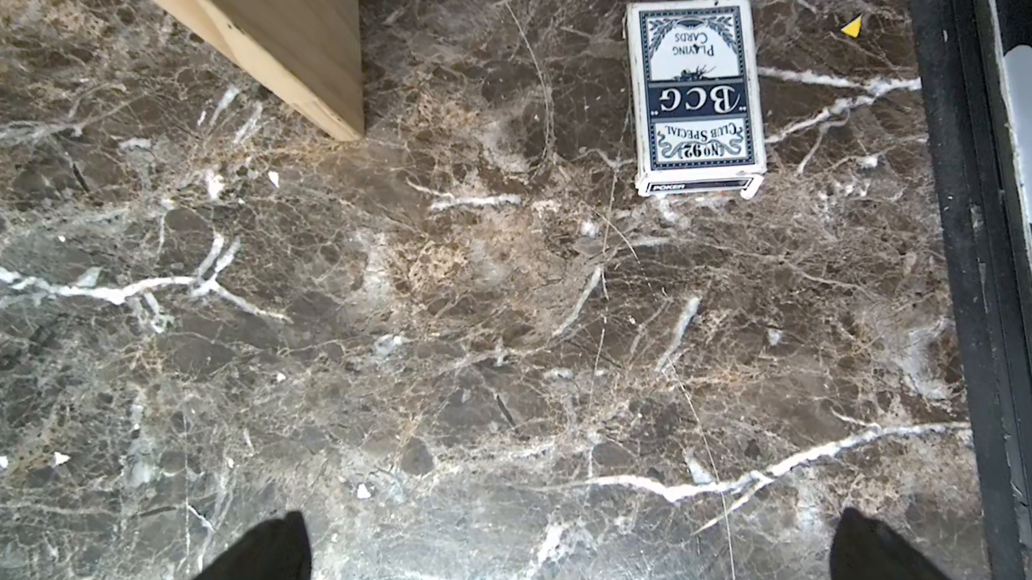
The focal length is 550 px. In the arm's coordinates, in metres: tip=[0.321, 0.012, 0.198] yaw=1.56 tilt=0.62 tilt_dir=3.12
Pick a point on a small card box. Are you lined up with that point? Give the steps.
Small card box: pixel (693, 38)
Where the gripper would land if lowered straight down: (562, 396)
Error right in the picture ≈ 0.067 m
Error up in the picture ≈ 0.174 m
Picture right, in the arm's axes = (cos(yaw), sin(yaw)) = (cos(1.56), sin(1.56)) = (0.011, 1.000)
Picture up, in the arm's axes = (-sin(yaw), cos(yaw)) = (-1.000, 0.011)
Move = error right × picture right + error up × picture up = 0.067 × (0.011, 1.000) + 0.174 × (-1.000, 0.011) = (-0.173, 0.069) m
Goal = tip + move = (0.321, 0.012) + (-0.173, 0.069) = (0.148, 0.081) m
Length of the move = √((-0.173)² + 0.069²) = 0.186 m
Lined up (within 0.02 m)? 0.186 ≥ 0.02, so no
